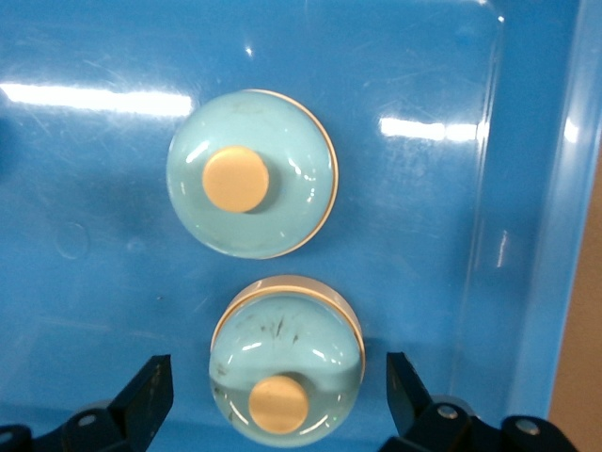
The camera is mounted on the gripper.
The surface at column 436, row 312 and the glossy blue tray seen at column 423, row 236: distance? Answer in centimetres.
roughly 3.3 cm

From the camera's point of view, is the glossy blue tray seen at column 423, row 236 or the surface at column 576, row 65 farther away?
the glossy blue tray seen at column 423, row 236

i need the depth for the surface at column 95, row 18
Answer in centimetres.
roughly 14.4 cm

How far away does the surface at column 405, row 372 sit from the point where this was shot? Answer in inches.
roughly 5.1 in

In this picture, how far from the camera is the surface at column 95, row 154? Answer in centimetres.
roughly 15.3 cm

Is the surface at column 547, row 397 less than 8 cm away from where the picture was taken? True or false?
false

